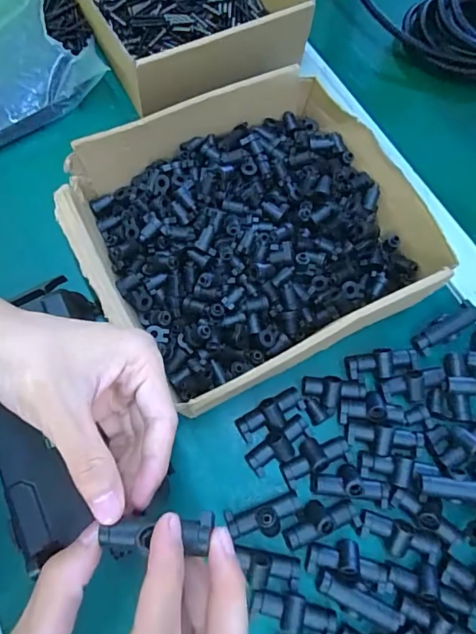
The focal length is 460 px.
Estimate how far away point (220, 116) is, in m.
0.32
